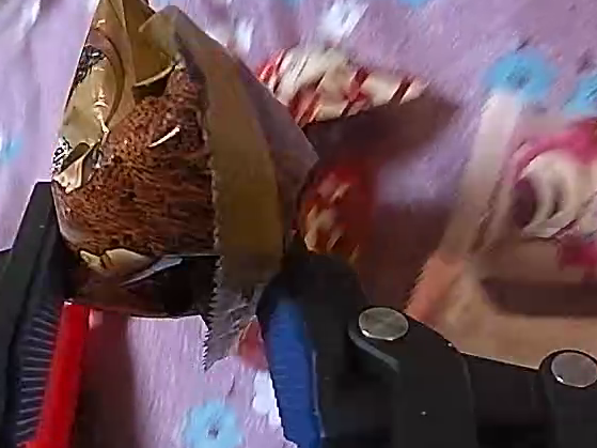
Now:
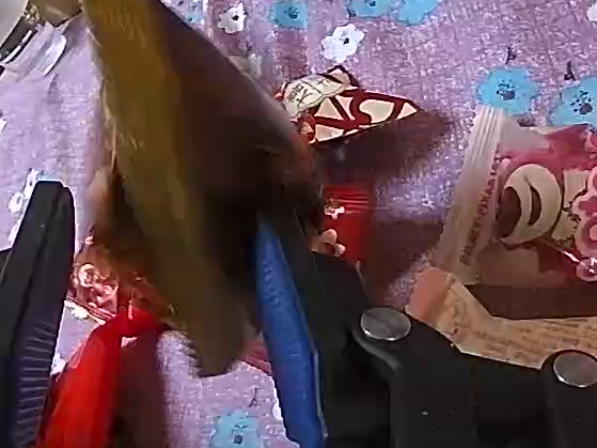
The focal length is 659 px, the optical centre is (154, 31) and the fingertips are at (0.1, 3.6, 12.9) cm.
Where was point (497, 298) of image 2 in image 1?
[510, 294]
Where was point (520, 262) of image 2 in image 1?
[537, 256]
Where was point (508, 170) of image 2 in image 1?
[525, 158]
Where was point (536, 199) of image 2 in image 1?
[556, 190]
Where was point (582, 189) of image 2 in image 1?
out of view
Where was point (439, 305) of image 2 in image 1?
[444, 299]
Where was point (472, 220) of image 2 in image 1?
[481, 211]
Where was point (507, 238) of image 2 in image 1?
[524, 230]
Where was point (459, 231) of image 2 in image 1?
[466, 222]
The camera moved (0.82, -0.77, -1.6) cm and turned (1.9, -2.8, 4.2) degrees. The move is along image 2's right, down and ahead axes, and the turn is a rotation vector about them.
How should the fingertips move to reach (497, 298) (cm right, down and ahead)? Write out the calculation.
Same point in image 1: (510, 294)
Lens distortion: large, but it has little effect on this depth
Corrected for the turn = (510, 294) rotated by (-1.9, 2.8, -4.2) degrees = (578, 299)
Shift in x = 578 - 497 = 81 px
Pixels from centre = 578 - 154 = 424 px
Depth = (focal length * move right - pixels from centre * move ahead) / shift = (659 * 0.82 - 424 * (-1.6)) / 81 = (540.38 - (-678.4)) / 81 = 1218.78 / 81 = 15.0 cm
Right of the camera ~ 9.2 cm
Down from the camera ~ 7.3 cm
From the fingertips = (right, down, depth) - fingertips = (9.2, 7.3, 15.0) - (0.1, 3.6, 12.9) = (9.1, 3.7, 2.1) cm
Would closing now pinch that exact spot? no
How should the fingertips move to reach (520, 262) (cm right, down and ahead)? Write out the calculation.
Same point in image 1: (537, 256)
Lens distortion: too large to triangulate
Depth ~ 14.2 cm
Right of the camera ~ 9.4 cm
Down from the camera ~ 5.9 cm
From the fingertips = (right, down, depth) - fingertips = (9.4, 5.9, 14.2) - (0.1, 3.6, 12.9) = (9.3, 2.3, 1.3) cm
Would closing now pinch that exact spot? no
